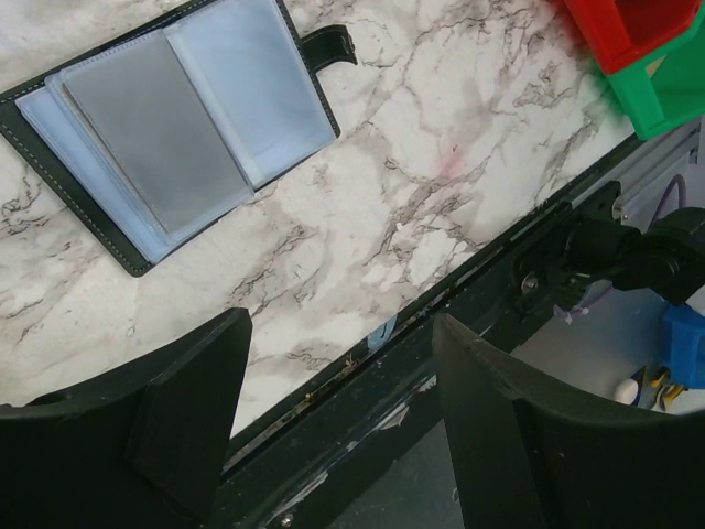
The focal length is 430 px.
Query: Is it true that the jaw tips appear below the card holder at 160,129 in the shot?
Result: yes
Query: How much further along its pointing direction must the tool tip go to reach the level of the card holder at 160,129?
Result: approximately 4.6 in
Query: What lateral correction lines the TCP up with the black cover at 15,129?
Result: 5.8 in left
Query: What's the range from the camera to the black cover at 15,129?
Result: approximately 7.6 in
